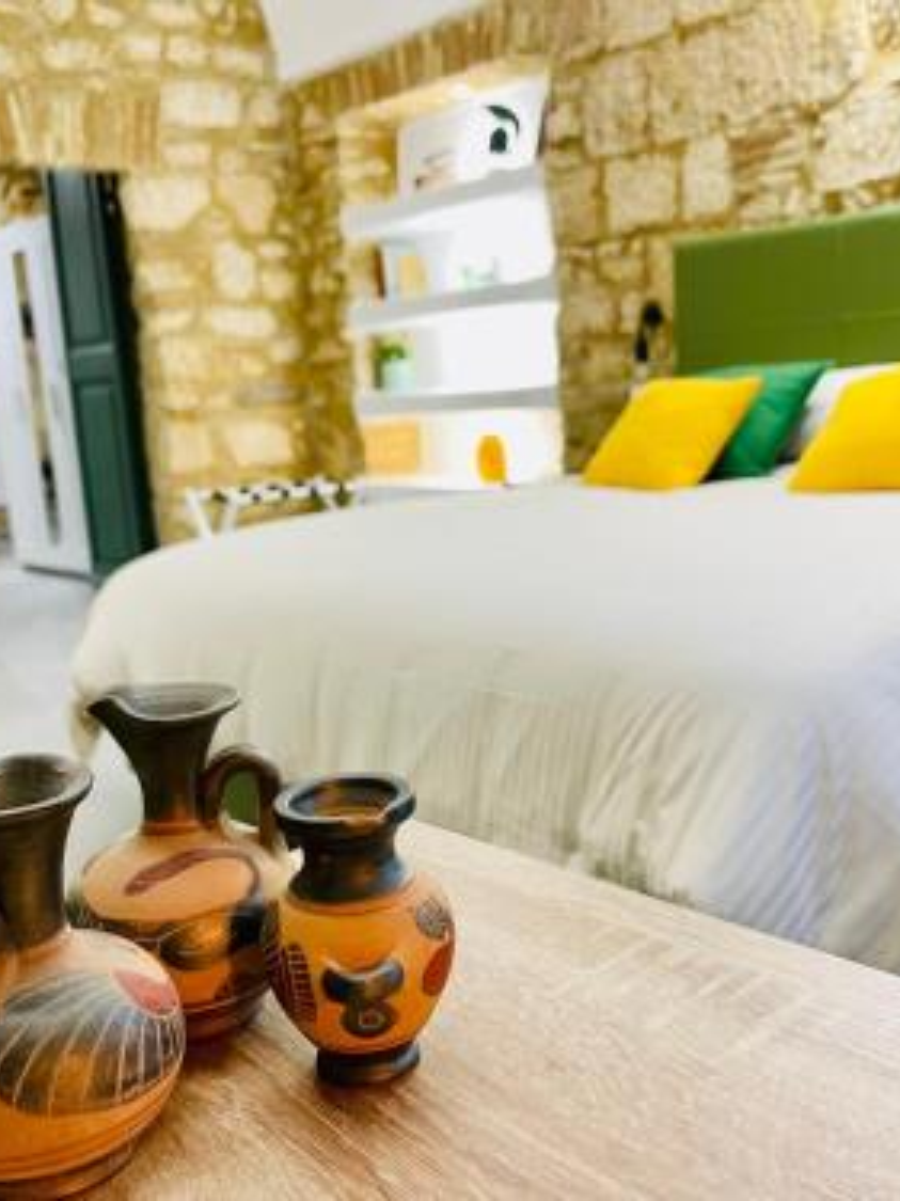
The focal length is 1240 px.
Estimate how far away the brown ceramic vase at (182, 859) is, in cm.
85.5
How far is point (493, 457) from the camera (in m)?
5.17
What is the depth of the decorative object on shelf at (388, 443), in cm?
589.8
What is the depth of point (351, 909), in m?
0.78
